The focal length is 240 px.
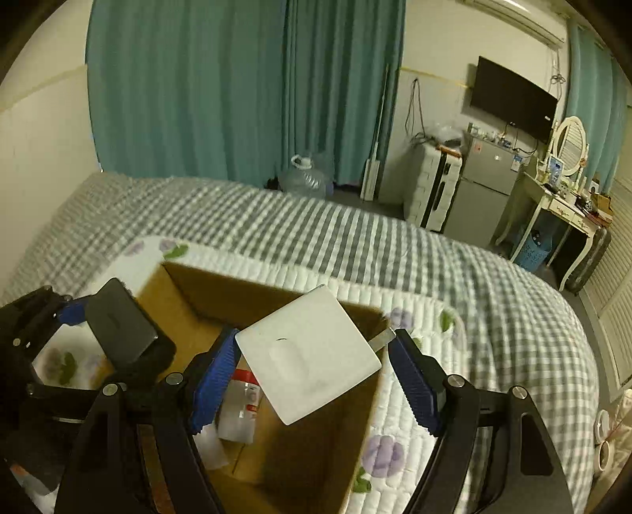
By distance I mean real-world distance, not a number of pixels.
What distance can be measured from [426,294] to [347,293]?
0.110 meters

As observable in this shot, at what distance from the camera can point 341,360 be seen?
0.295ft

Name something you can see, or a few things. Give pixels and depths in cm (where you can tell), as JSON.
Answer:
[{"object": "white adapter", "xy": [311, 351], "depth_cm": 9.1}, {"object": "red label", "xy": [241, 407], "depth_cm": 19.3}, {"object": "bed", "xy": [355, 245], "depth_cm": 36.5}, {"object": "open cardboard box", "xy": [221, 292], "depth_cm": 21.1}, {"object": "metal prong", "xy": [381, 339]}]

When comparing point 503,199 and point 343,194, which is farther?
point 343,194

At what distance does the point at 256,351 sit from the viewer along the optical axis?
9.3 cm

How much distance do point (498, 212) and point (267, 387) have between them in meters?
1.784

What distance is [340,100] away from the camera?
62.64 inches

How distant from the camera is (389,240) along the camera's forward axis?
37.9 cm

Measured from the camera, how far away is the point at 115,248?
32.0cm

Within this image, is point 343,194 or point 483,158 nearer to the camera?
point 483,158

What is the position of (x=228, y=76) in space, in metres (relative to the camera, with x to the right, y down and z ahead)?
(-0.492, -1.079, 1.013)

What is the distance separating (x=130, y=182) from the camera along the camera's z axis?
52.6 cm

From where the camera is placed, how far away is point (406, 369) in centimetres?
8.5

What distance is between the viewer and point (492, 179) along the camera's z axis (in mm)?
1173

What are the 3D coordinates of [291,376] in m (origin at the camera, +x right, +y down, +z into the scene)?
(-0.009, 0.043, 0.087)

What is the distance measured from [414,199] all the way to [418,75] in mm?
952

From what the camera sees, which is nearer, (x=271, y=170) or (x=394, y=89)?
(x=394, y=89)

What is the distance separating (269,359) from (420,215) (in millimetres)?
1631
